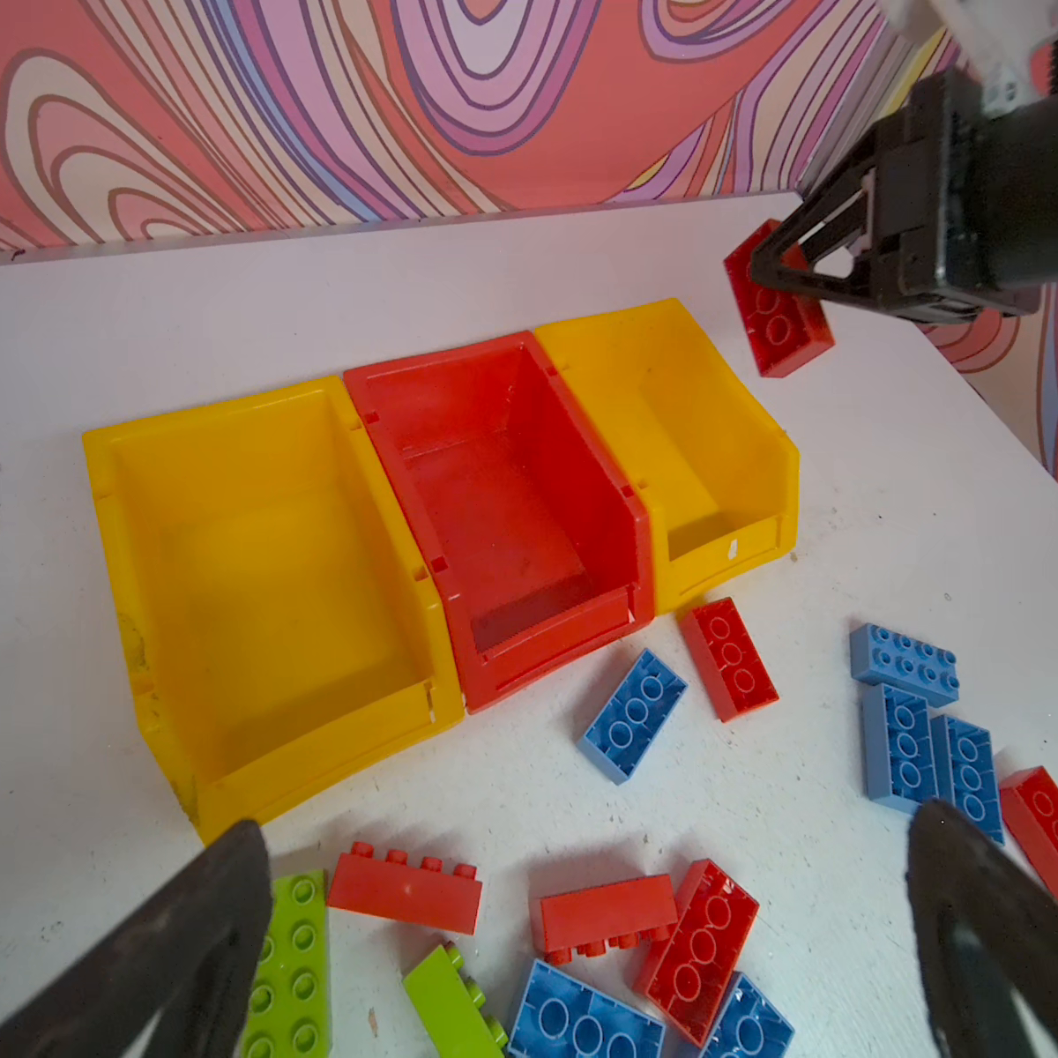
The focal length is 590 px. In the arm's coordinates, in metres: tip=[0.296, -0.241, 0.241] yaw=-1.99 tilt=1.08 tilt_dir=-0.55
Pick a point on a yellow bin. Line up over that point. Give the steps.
Yellow bin: pixel (278, 600)
Spot straight below the gripper: (440, 921)
Offset right in the image ≈ -0.103 m
Offset up in the image ≈ 0.142 m
Image right, in the arm's axes = (cos(yaw), sin(yaw)) = (cos(-1.99), sin(-1.99)) = (-0.407, -0.913)
Image up, in the arm's axes = (-sin(yaw), cos(yaw)) = (0.913, -0.407)
Move = offset right · image right + offset up · image up = -0.103 · (-0.407, -0.913) + 0.142 · (0.913, -0.407) = (0.172, 0.036) m
New position = tip + move = (0.296, -0.241) + (0.172, 0.036) = (0.468, -0.205) m
Length of the move = √(0.172² + 0.036²) = 0.176 m
Lined up already (within 0.02 m)? 0.176 ≥ 0.02, so no
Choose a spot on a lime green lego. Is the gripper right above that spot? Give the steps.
Lime green lego: pixel (448, 997)
Spot straight below the gripper: (440, 921)
Offset right in the image ≈ 0.006 m
Offset up in the image ≈ -0.025 m
Image right, in the arm's axes = (cos(yaw), sin(yaw)) = (cos(-1.99), sin(-1.99)) = (-0.407, -0.913)
Image up, in the arm's axes = (-sin(yaw), cos(yaw)) = (0.913, -0.407)
Move = offset right · image right + offset up · image up = 0.006 · (-0.407, -0.913) + (-0.025) · (0.913, -0.407) = (-0.025, 0.005) m
New position = tip + move = (0.296, -0.241) + (-0.025, 0.005) = (0.271, -0.236) m
Length of the move = √((-0.025)² + 0.005²) = 0.025 m
Lined up (within 0.02 m)? 0.025 ≥ 0.02, so no
